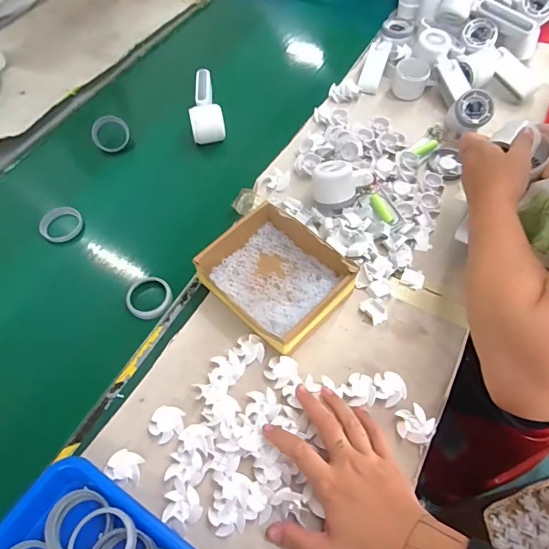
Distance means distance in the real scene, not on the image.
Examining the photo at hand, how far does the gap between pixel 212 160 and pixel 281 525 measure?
57.9cm

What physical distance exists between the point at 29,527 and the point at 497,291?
50.0cm

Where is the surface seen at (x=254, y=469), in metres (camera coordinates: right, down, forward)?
(-0.021, 0.205, 0.441)

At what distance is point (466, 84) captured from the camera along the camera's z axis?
75.5 cm

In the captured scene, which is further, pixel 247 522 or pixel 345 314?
pixel 345 314

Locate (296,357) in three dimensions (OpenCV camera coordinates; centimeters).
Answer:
(2.6, 10.1, 51.2)

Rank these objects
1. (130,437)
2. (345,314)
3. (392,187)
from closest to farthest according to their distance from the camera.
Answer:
(130,437), (345,314), (392,187)

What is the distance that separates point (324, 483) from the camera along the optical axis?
40.0cm

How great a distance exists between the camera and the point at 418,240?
0.592 metres

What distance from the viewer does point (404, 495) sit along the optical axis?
38.9 cm

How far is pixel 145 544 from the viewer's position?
0.398 m

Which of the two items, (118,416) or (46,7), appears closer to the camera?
(118,416)

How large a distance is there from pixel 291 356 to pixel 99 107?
63.2 centimetres

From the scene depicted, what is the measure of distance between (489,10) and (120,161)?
2.381ft

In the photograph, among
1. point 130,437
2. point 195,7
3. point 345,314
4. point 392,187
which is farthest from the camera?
point 195,7

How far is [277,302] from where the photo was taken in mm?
542

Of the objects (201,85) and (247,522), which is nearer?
(247,522)

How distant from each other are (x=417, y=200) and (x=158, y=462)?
0.501m

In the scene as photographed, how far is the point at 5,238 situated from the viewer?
2.109ft

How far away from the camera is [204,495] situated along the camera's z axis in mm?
432

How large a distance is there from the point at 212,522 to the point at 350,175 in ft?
1.515

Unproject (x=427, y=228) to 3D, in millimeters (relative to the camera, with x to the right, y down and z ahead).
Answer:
(221, -66, 607)

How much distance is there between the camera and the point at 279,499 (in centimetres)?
41.9
